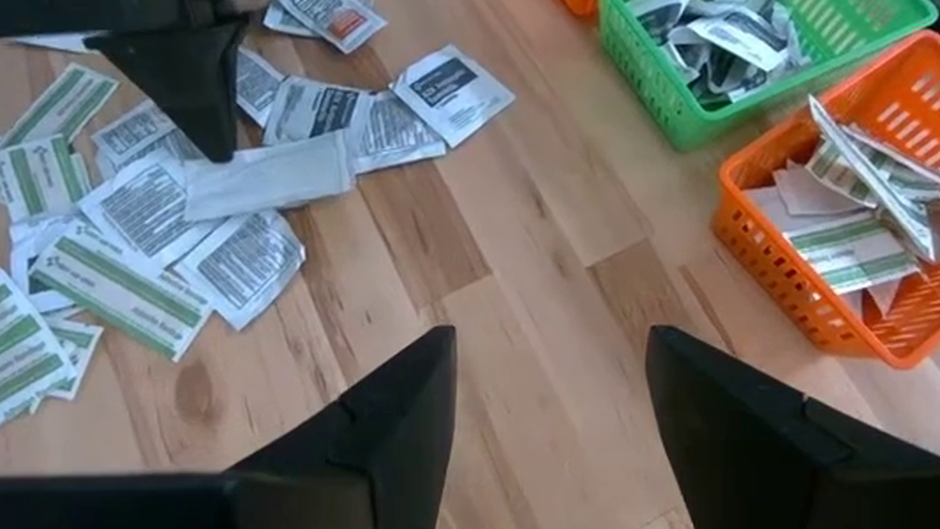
0.06 m: is the green-and-white strip at (97, 274) wider than that? no
i need the depth for the green-and-white strip at (97, 274)
(Unit: m) Number only. 0.284
distance camera the orange basket at (928, 104)
(Unit: m) Number only. 0.301
